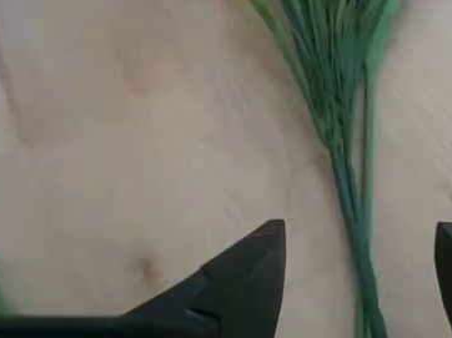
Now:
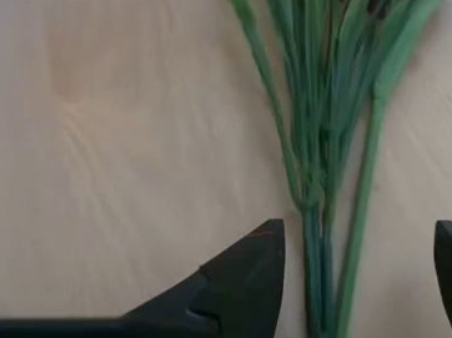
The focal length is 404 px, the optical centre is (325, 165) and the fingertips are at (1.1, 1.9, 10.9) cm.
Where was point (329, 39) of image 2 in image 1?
[328, 32]
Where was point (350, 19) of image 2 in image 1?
[341, 13]
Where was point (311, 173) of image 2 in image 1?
[333, 128]
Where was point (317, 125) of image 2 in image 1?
[332, 94]
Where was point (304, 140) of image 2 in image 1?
[326, 106]
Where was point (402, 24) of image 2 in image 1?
[380, 12]
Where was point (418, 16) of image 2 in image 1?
[392, 5]
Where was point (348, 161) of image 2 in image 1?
[355, 117]
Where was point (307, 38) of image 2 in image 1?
[316, 33]
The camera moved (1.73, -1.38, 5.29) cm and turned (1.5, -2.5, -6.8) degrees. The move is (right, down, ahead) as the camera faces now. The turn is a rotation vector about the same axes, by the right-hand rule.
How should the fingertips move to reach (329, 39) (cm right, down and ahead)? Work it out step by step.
Match in image 1: (328, 32)
Lens distortion: small
With the camera's turn undone = (328, 32) rotated by (-1.5, 2.5, 6.8) degrees = (361, 46)
Shift in x = 361 - 329 = 32 px
Pixels from centre = 361 - 325 = 36 px
Depth = (focal length × move right - pixels from centre × move ahead) / shift = (404 × 1.73 - 36 × 5.29) / 32 = (698.92 - 190.44) / 32 = 508.48 / 32 = 15.9 cm
Right of the camera = (x - centre x) × depth / focal length = (329 - 325) × 15.9 / 404 = 0.2 cm
Down from the camera = (y - centre y) × depth / focal length = (39 - 165) × 15.9 / 404 = -5.0 cm
From the fingertips = (right, down, depth) - fingertips = (0.2, -5.0, 15.9) - (1.1, 1.9, 10.9) = (-0.9, -6.9, 5.0) cm
Would closing now pinch that exact spot? no
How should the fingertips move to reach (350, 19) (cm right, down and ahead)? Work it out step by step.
Match in image 1: (341, 13)
Lens distortion: small
With the camera's turn undone = (341, 13) rotated by (-1.5, 2.5, 6.8) degrees = (376, 28)
Shift in x = 376 - 350 = 26 px
Pixels from centre = 376 - 325 = 51 px
Depth = (focal length × move right - pixels from centre × move ahead) / shift = (404 × 1.73 - 51 × 5.29) / 26 = (698.92 - 269.79) / 26 = 429.13 / 26 = 16.5 cm
Right of the camera = (x - centre x) × depth / focal length = (350 - 325) × 16.5 / 404 = 1.0 cm
Down from the camera = (y - centre y) × depth / focal length = (19 - 165) × 16.5 / 404 = -6.0 cm
From the fingertips = (right, down, depth) - fingertips = (1.0, -6.0, 16.5) - (1.1, 1.9, 10.9) = (-0.1, -7.9, 5.6) cm
Would closing now pinch that exact spot? no
